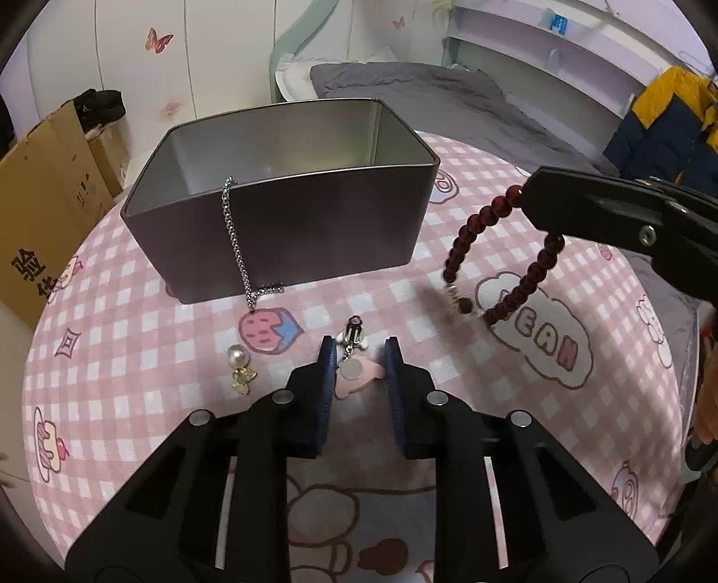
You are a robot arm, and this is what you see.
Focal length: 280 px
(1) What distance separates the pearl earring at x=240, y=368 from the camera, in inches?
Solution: around 4.5 in
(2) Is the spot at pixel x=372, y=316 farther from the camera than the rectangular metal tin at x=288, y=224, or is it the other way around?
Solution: the spot at pixel x=372, y=316
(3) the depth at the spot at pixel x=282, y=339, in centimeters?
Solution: around 12.7 cm
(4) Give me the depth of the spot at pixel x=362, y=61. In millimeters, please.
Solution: around 1146 mm
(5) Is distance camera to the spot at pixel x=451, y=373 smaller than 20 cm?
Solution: yes
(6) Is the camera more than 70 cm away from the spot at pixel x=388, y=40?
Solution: yes
